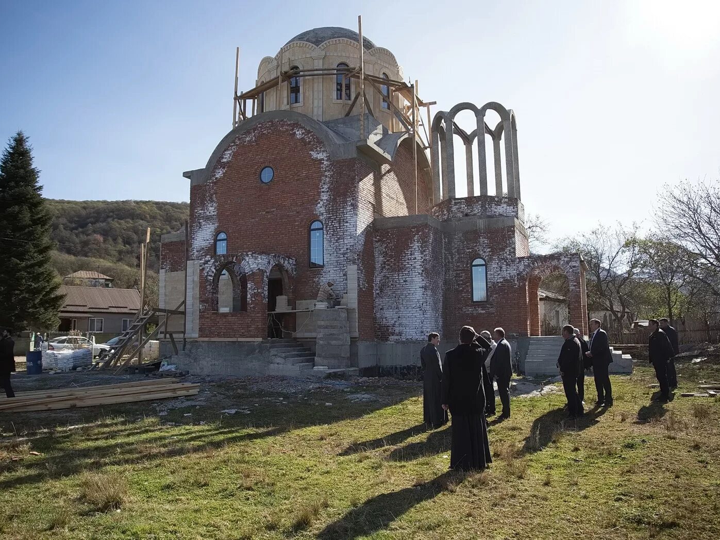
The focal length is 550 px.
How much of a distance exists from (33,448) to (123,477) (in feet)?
7.70

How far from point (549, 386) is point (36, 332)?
94.6 ft

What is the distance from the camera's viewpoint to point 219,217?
19.8 meters

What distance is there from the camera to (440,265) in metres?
19.1

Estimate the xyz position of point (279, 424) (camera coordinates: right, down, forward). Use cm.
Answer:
(-134, 255, 914)

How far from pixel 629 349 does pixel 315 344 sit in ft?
54.0

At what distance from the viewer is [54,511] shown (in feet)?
16.0

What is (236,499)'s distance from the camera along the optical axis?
5369mm

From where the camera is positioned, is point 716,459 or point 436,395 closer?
point 716,459

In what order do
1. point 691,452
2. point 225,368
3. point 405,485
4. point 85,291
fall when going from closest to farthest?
point 405,485, point 691,452, point 225,368, point 85,291

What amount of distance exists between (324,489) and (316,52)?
20545 millimetres

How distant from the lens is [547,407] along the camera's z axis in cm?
1059

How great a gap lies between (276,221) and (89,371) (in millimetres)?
7946

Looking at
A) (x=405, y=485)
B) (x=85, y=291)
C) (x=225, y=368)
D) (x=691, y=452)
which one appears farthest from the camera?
(x=85, y=291)

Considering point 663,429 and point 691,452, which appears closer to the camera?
point 691,452

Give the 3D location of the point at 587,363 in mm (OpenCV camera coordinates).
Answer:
(4388, 1805, 10799)

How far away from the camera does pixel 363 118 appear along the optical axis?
1888 cm

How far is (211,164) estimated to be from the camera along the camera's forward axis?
66.3ft

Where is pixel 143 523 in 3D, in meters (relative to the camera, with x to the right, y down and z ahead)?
(-1.84, 2.15, 4.66)

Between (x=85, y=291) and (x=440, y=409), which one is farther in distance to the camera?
(x=85, y=291)

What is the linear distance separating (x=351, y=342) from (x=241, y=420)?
7546mm

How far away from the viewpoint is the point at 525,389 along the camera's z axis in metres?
13.4

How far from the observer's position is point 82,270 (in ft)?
239
